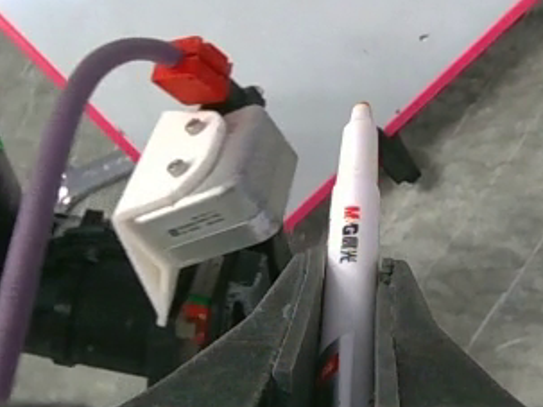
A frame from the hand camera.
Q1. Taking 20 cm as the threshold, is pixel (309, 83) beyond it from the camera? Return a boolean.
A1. True

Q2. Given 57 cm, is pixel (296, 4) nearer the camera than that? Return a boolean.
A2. True

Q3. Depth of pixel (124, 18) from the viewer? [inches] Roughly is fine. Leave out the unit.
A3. 17

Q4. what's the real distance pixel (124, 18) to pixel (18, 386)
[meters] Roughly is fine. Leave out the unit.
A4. 0.29

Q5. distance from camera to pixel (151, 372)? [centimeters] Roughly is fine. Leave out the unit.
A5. 29

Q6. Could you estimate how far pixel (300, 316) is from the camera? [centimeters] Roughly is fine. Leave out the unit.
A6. 11

